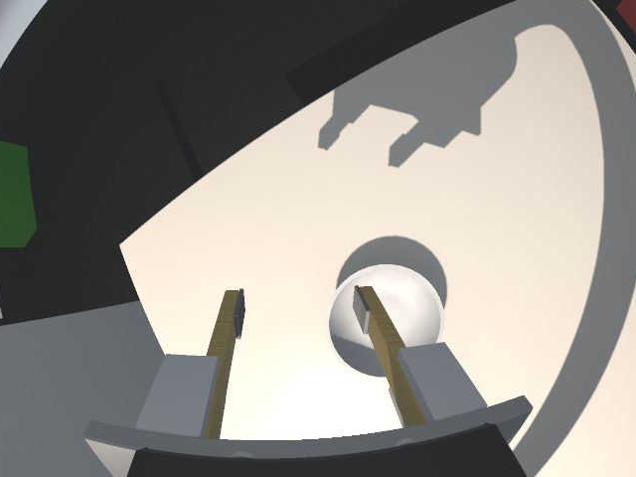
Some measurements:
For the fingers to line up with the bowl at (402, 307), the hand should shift 8.5 centimeters to the right.
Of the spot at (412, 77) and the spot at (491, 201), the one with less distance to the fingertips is the spot at (491, 201).
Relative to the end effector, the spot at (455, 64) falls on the right.
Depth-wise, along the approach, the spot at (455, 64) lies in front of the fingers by 12.6 centimeters.
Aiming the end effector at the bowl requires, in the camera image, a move down.
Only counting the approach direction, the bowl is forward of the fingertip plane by 6.9 centimeters.
